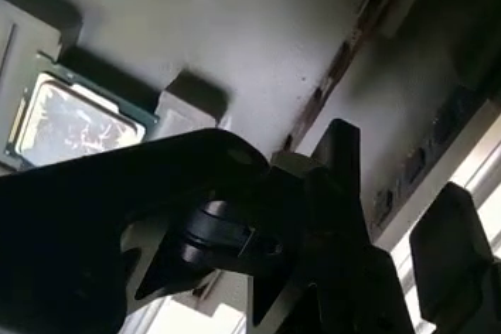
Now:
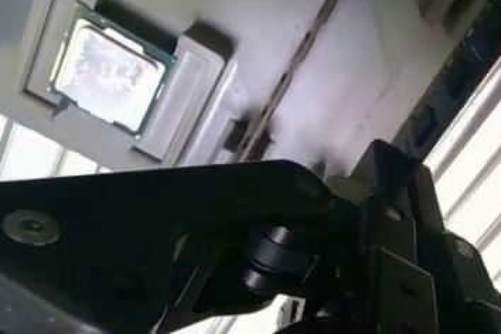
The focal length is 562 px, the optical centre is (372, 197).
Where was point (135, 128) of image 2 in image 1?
hidden
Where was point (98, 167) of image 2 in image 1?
hidden
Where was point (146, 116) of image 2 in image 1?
hidden
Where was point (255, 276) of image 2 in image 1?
on the gripper
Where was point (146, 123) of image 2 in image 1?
hidden
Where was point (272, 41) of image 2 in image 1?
[274, 98]
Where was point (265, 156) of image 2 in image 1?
hidden
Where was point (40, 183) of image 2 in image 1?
on the gripper
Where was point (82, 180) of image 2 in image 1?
on the gripper
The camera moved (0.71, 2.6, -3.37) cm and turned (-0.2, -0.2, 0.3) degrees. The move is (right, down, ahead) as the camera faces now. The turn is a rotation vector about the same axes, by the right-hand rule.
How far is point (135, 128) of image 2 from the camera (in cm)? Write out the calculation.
Same point in image 1: hidden, so can't triangulate
Estimated depth: about 21.0 cm
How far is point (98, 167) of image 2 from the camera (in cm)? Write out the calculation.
Same point in image 1: hidden, so can't triangulate
Estimated depth: about 23.8 cm
